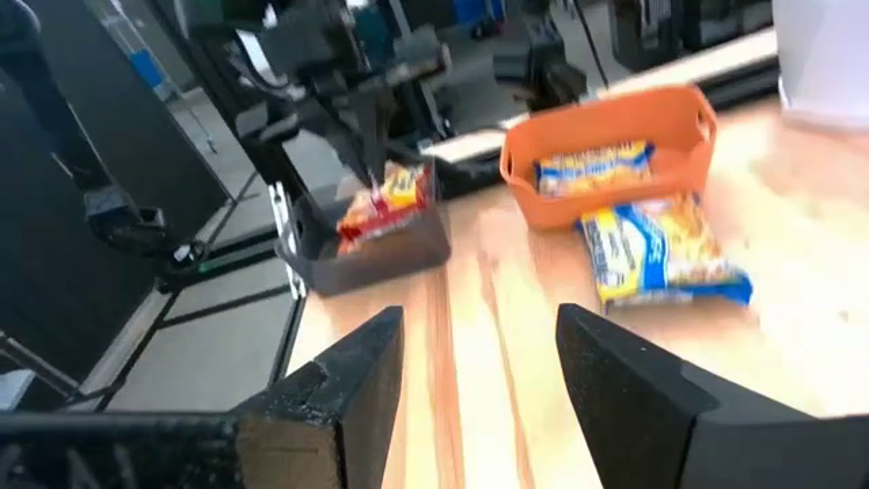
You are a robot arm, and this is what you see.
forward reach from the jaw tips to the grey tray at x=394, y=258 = 14.0 in.
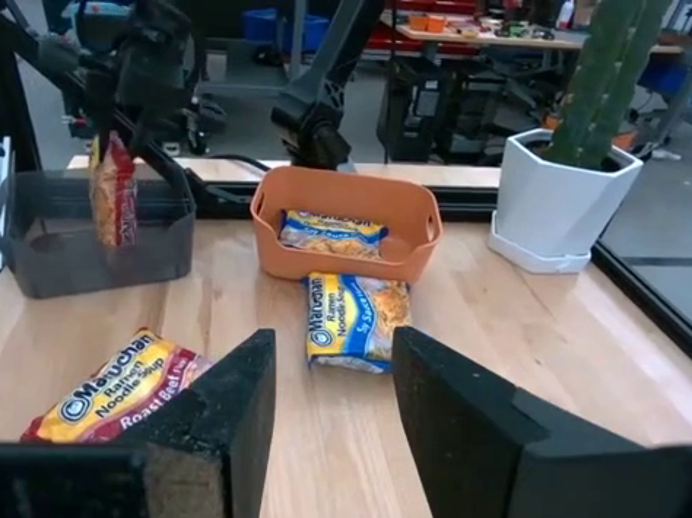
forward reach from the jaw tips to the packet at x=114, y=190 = 14.1 in.
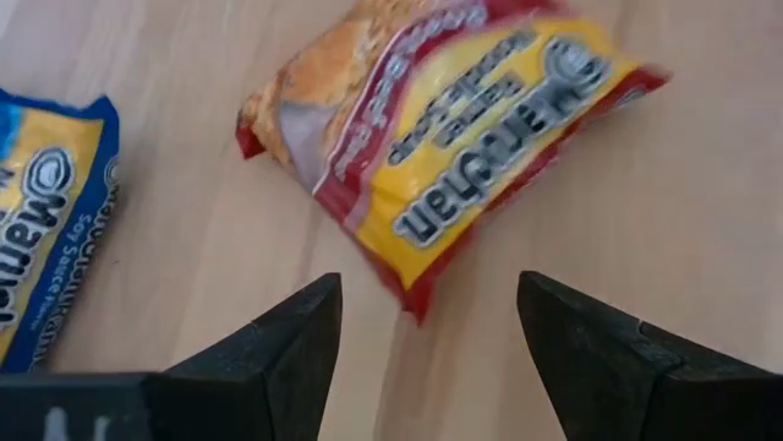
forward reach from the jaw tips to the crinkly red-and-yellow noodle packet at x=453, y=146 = 1.7 in.
